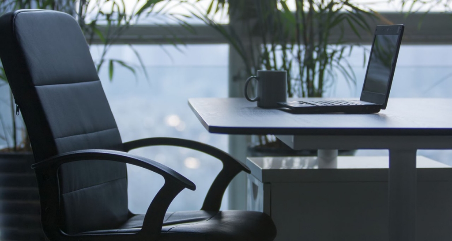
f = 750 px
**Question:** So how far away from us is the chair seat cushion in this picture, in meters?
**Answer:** 1.8 m

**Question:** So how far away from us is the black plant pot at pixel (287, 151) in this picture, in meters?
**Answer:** 2.7 m

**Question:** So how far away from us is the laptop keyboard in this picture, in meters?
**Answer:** 1.9 m

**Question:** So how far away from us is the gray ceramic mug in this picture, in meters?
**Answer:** 2.0 m

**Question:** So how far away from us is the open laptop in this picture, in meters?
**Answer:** 1.9 m

